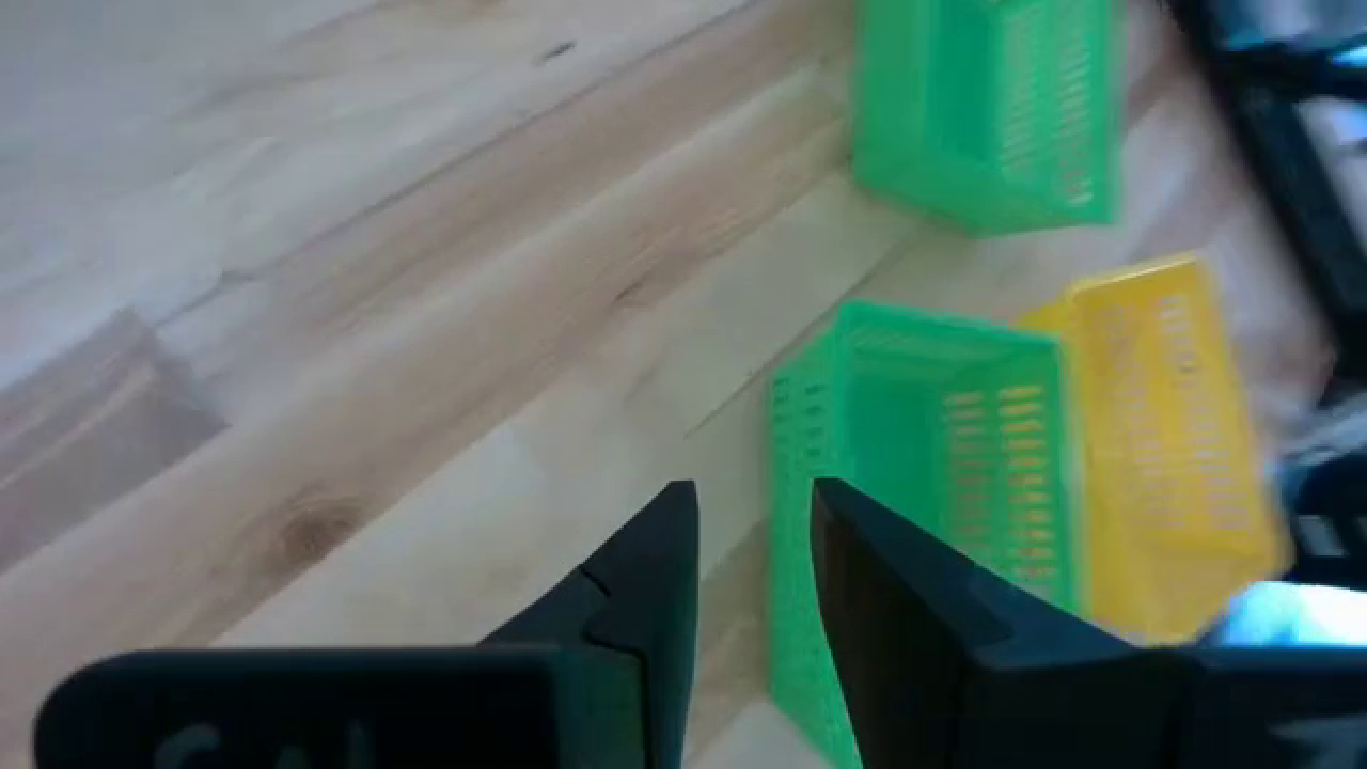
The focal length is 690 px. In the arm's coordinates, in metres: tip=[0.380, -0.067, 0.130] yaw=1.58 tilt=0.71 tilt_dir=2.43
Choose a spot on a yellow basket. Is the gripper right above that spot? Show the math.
Yellow basket: at (1184, 526)
Spot straight below the gripper: (521, 511)
Error right in the picture ≈ 0.331 m
Error up in the picture ≈ -0.011 m
Picture right, in the arm's axes = (cos(yaw), sin(yaw)) = (cos(1.58), sin(1.58)) = (-0.009, 1.000)
Picture up, in the arm's axes = (-sin(yaw), cos(yaw)) = (-1.000, -0.009)
Move = error right * picture right + error up * picture up = 0.331 * (-0.009, 1.000) + (-0.011) * (-1.000, -0.009) = (0.008, 0.331) m
New position = tip + move = (0.380, -0.067) + (0.008, 0.331) = (0.388, 0.264) m
Length of the move = sqrt(0.008^2 + 0.331^2) = 0.331 m
Lined up (within 0.02 m)? 0.331 >= 0.02, so no
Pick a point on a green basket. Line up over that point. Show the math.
Green basket: at (985, 114)
Spot straight below the gripper: (521, 511)
Error right in the picture ≈ 0.227 m
Error up in the picture ≈ 0.197 m
Picture right, in the arm's axes = (cos(yaw), sin(yaw)) = (cos(1.58), sin(1.58)) = (-0.009, 1.000)
Picture up, in the arm's axes = (-sin(yaw), cos(yaw)) = (-1.000, -0.009)
Move = error right * picture right + error up * picture up = 0.227 * (-0.009, 1.000) + 0.197 * (-1.000, -0.009) = (-0.199, 0.225) m
New position = tip + move = (0.380, -0.067) + (-0.199, 0.225) = (0.181, 0.158) m
Length of the move = sqrt((-0.199)^2 + 0.225^2) = 0.300 m
Lined up to begin with (within 0.02 m)? 0.300 >= 0.02, so no
